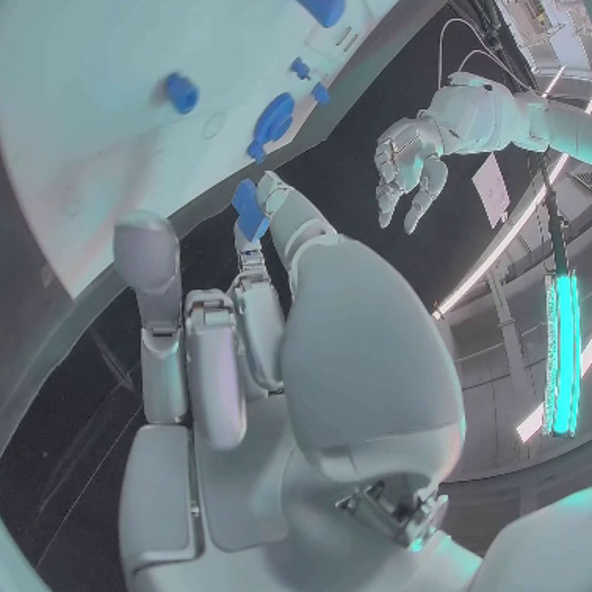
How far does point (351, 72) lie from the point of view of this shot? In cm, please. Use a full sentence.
The estimated depth of point (351, 72) from the camera is 31.0cm.
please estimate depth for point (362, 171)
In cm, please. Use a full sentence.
The distance from the camera to point (362, 171) comes out to 91.0cm.
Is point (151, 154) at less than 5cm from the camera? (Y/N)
N.
